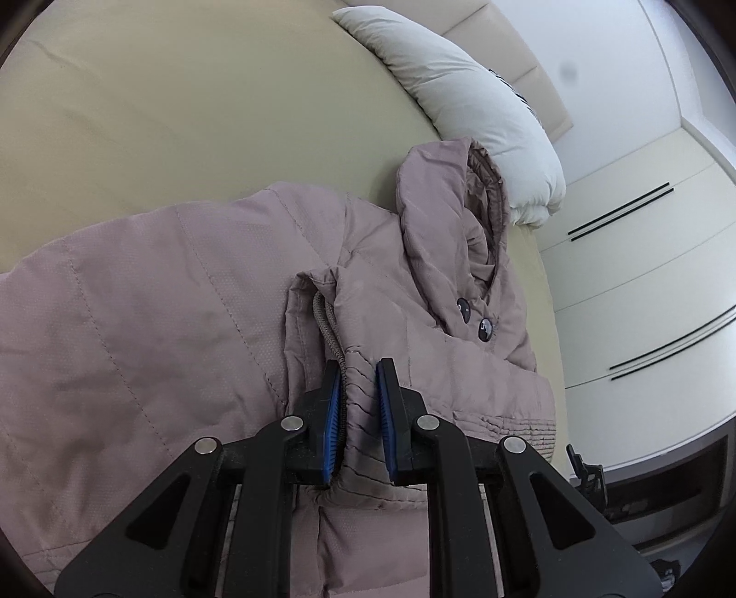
depth of point x=237, y=302:
14 centimetres
straight-line distance point x=446, y=204 to point x=237, y=302:
25 centimetres
depth reading for point x=446, y=204:
30 centimetres
depth offset point x=276, y=78 relative to point x=221, y=181:
11 centimetres
depth diff point x=248, y=306 - point x=285, y=425:
6 centimetres
point x=330, y=414 camera range:
9 centimetres
